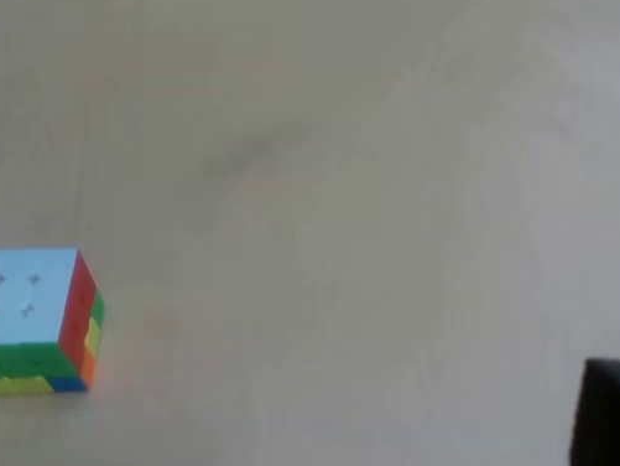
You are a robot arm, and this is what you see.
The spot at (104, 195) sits 0.48 m from the camera.
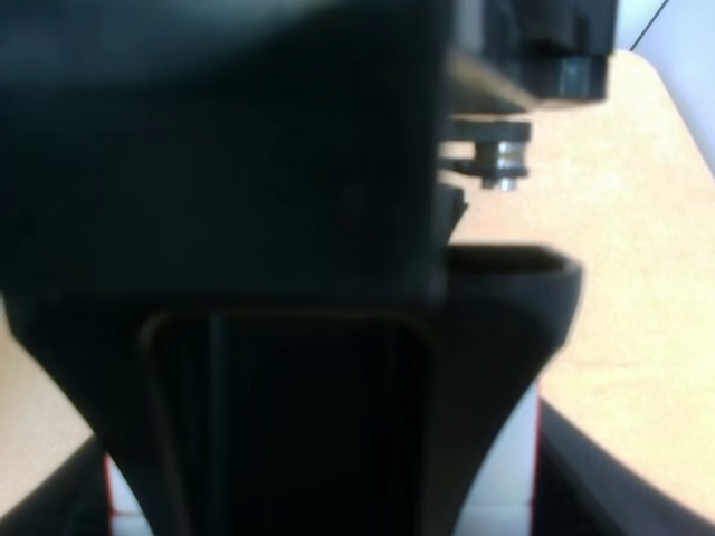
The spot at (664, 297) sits 0.50 m from the camera.
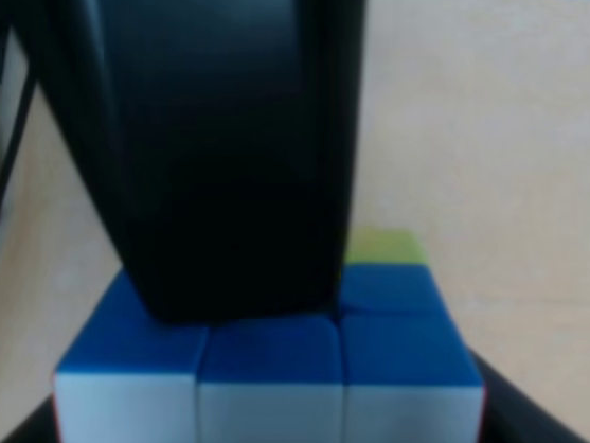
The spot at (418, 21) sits 0.57 m from the camera.
